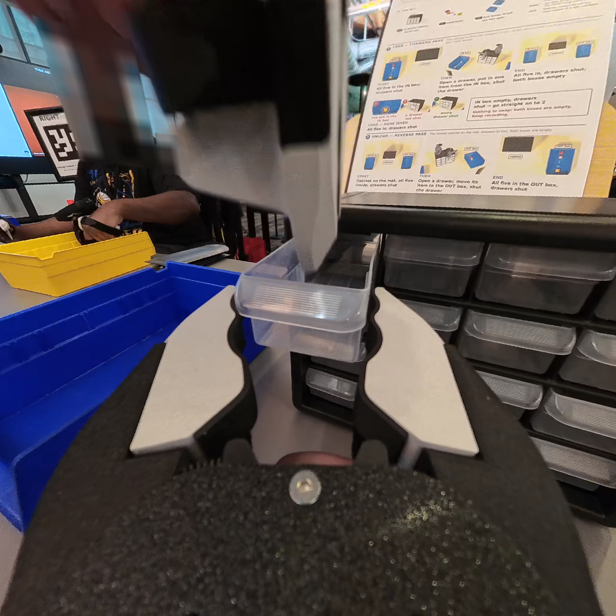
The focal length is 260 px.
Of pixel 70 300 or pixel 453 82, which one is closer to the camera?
pixel 70 300

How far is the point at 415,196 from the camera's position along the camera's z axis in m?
0.242

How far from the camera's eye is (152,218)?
2.912ft

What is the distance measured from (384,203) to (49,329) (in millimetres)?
387

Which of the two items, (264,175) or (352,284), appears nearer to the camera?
(264,175)

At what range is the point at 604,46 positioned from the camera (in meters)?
0.310

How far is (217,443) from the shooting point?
0.217 feet

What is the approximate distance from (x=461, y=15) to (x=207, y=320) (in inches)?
22.67

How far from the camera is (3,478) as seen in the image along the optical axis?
17.8cm

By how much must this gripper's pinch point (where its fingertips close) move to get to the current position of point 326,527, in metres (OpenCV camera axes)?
(0.004, 0.047, -0.099)

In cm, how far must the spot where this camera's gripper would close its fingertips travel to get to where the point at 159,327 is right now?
37.9

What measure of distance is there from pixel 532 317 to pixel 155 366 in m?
0.203

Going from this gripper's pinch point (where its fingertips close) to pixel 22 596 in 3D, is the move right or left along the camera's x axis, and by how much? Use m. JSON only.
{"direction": "left", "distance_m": 0.043}

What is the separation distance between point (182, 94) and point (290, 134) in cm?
3.2

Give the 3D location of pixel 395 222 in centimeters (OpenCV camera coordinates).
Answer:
(5.4, -5.3, 16.1)

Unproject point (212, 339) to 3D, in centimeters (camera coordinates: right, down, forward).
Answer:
(-3.3, 1.1, 9.0)

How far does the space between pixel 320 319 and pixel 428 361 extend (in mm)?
39

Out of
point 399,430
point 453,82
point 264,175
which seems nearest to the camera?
point 399,430

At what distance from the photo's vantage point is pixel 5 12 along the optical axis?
3.095 m

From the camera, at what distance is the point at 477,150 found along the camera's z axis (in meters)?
0.340

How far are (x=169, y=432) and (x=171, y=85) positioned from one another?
9.1 centimetres

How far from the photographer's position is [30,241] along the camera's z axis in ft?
2.270

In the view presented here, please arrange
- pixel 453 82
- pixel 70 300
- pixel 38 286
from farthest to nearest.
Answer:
pixel 38 286, pixel 453 82, pixel 70 300

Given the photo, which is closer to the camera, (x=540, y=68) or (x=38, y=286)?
(x=540, y=68)

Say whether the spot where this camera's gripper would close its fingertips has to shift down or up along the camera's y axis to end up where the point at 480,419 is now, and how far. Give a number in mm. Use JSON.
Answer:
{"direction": "down", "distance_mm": 38}

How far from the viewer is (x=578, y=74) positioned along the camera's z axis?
0.313 meters

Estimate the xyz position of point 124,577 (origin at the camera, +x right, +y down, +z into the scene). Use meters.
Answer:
(-0.028, 0.040, 0.039)
